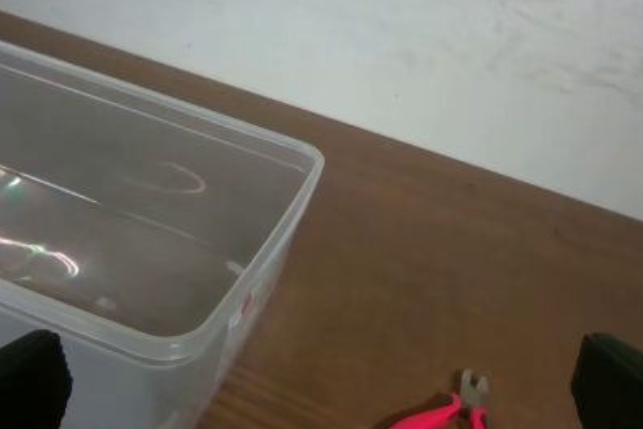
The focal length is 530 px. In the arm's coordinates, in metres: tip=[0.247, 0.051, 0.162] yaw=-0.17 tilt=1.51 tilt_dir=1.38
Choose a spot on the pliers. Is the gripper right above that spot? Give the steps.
Pliers: at (416, 426)
Spot straight below the gripper: below the picture
Offset right in the picture ~ 0.091 m
Offset up in the picture ~ 0.117 m
Picture right, in the arm's axes = (cos(yaw), sin(yaw)) = (cos(-0.17), sin(-0.17)) = (0.986, -0.169)
Picture up, in the arm's axes = (-sin(yaw), cos(yaw)) = (0.169, 0.986)
Move = offset right * picture right + offset up * picture up = 0.091 * (0.986, -0.169) + 0.117 * (0.169, 0.986) = (0.109, 0.100) m
Target = tip + move = (0.247, 0.051) + (0.109, 0.100) = (0.356, 0.151) m
Distance to move = sqrt(0.109**2 + 0.100**2) = 0.148 m
Lined up (within 0.02 m)? 0.148 >= 0.02, so no
